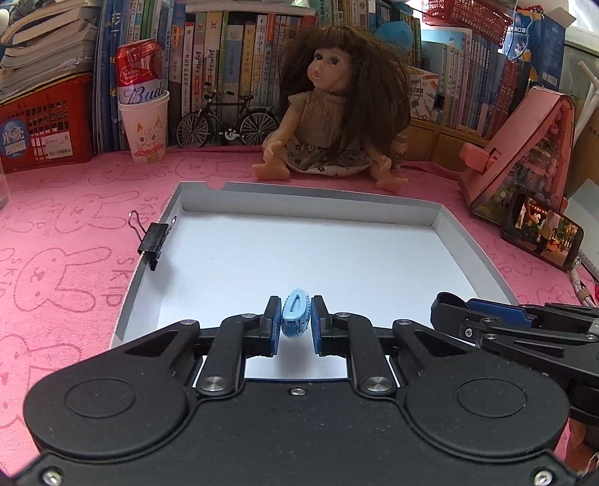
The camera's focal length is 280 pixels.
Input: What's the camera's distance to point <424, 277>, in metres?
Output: 0.247 meters
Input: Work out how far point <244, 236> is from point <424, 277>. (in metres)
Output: 0.175 meters
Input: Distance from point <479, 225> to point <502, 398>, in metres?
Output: 0.386 meters
